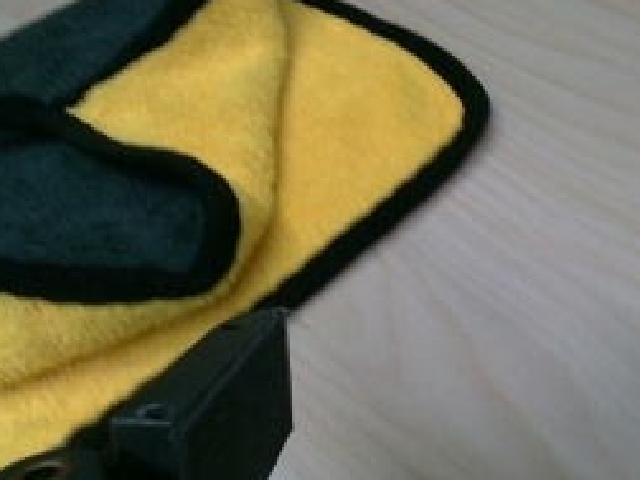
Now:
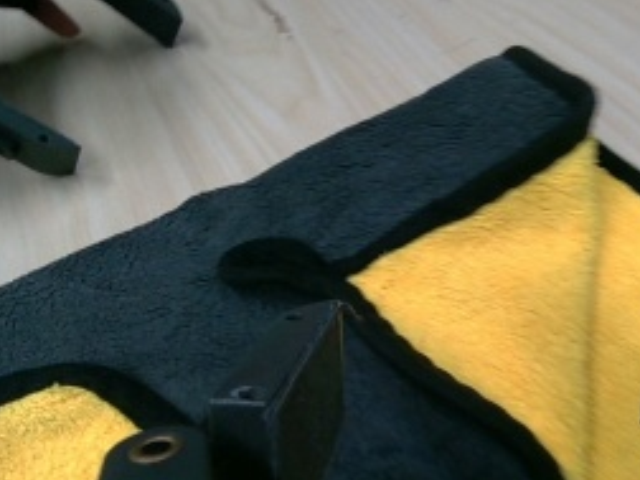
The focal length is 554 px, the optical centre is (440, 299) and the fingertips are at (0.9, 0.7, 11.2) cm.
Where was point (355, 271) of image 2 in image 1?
[72, 103]
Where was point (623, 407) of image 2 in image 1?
[311, 159]
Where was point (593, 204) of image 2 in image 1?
[273, 16]
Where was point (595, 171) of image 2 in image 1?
out of view
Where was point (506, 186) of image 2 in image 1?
[193, 8]
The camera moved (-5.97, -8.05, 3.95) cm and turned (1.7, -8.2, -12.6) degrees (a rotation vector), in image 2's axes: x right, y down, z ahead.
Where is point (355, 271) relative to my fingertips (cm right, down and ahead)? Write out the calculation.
In image 1: (72, 103)
Lens distortion: small
Without the rotation = (72, 103) rotated by (-1.7, 8.2, 12.6) degrees = (224, 74)
Parallax in y = 74 - 271 = -197 px
Pixels from centre = 74 - 299 = -225 px
Depth = (focal length * move down - pixels from centre * move ahead) / parallax = (554 * (-8.05) - (-225) * 3.95) / (-197) = (-4459.7 - (-888.75)) / (-197) = -3570.95 / (-197) = 18.1 cm
Right of the camera = (x - centre x) * depth / focal length = (355 - 440) * 18.1 / 554 = -2.8 cm
Down from the camera = (y - centre y) * depth / focal length = (271 - 299) * 18.1 / 554 = -0.9 cm
From the fingertips = (right, down, depth) - fingertips = (-2.8, -0.9, 18.1) - (0.9, 0.7, 11.2) = (-3.7, -1.6, 6.9) cm
Would closing now pinch that exact spot? no
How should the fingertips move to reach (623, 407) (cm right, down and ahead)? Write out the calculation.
In image 1: (311, 159)
Lens distortion: small
Without the rotation = (311, 159) rotated by (-1.7, 8.2, 12.6) degrees = (423, 163)
Parallax in y = 163 - 407 = -244 px
Pixels from centre = 163 - 299 = -136 px
Depth = (focal length * move down - pixels from centre * move ahead) / parallax = (554 * (-8.05) - (-136) * 3.95) / (-244) = (-4459.7 - (-537.2)) / (-244) = -3922.5 / (-244) = 16.1 cm
Right of the camera = (x - centre x) * depth / focal length = (623 - 440) * 16.1 / 554 = 5.3 cm
Down from the camera = (y - centre y) * depth / focal length = (407 - 299) * 16.1 / 554 = 3.1 cm
From the fingertips = (right, down, depth) - fingertips = (5.3, 3.1, 16.1) - (0.9, 0.7, 11.2) = (4.4, 2.4, 4.9) cm
Would closing now pinch that exact spot? no
